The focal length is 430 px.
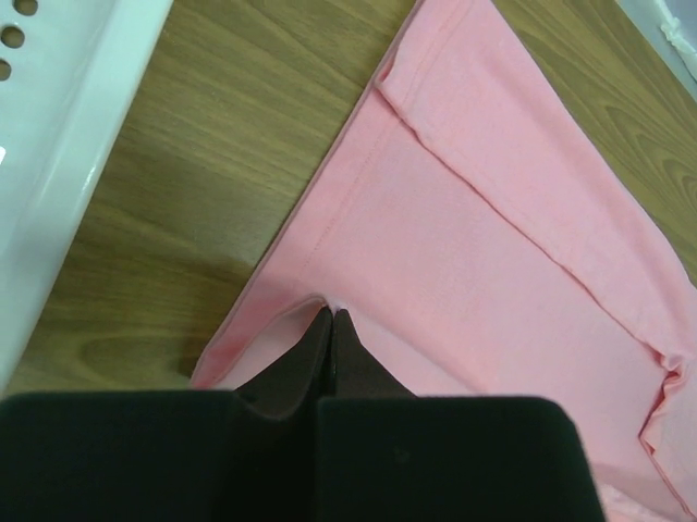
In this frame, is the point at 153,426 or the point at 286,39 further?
the point at 286,39

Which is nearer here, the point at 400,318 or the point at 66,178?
the point at 66,178

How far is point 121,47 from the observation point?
9.0 centimetres

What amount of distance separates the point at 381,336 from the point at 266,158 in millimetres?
111

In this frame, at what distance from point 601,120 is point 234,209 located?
27.1 centimetres

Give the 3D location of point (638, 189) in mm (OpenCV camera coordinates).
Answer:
(229, -62, 336)

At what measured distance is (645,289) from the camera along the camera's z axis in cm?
35.6

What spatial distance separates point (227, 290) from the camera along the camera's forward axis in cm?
19.1

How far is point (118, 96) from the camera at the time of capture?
0.091m

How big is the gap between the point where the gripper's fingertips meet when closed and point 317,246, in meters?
0.065

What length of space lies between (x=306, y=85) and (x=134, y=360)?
5.64 inches

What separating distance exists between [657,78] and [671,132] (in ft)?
0.156

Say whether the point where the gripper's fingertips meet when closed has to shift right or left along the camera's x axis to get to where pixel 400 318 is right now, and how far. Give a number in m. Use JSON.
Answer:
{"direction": "right", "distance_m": 0.033}

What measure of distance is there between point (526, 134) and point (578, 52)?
0.246ft

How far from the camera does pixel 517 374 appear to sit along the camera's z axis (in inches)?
11.50

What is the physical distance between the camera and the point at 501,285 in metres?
0.274

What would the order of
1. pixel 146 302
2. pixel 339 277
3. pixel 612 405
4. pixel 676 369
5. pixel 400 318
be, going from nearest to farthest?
pixel 146 302 < pixel 339 277 < pixel 400 318 < pixel 612 405 < pixel 676 369

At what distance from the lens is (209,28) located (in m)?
0.174

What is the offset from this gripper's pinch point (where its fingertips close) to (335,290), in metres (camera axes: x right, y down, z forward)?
(-0.002, -0.004, 0.067)

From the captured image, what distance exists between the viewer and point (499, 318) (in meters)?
0.276

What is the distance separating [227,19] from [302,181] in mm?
74

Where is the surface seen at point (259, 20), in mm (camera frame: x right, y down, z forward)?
(-40, -107, 183)

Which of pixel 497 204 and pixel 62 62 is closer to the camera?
pixel 62 62

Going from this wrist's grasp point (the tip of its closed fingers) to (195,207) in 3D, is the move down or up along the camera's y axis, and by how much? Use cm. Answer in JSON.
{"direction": "up", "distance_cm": 4.2}

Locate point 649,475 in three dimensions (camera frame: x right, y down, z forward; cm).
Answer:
(28.3, 19.9, 40.1)

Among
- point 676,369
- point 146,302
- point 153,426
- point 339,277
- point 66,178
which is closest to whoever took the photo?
point 153,426

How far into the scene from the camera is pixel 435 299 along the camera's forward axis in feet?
0.813
